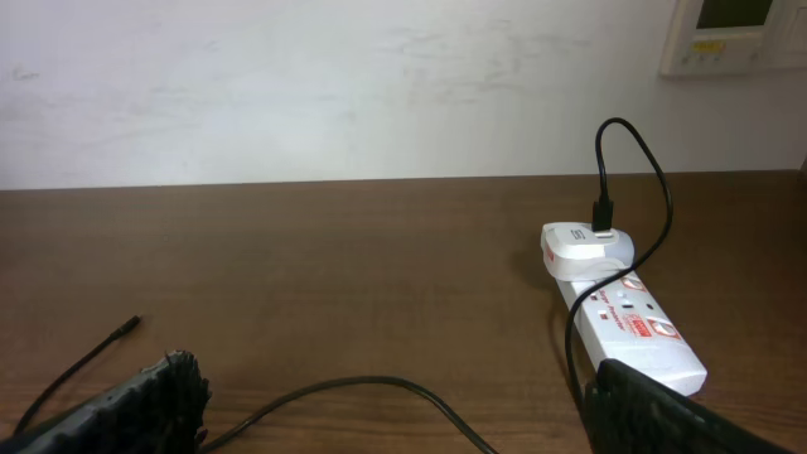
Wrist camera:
Tell me the gap between the fingertips and the white adapter seen at x=626, y=328.
268 millimeters
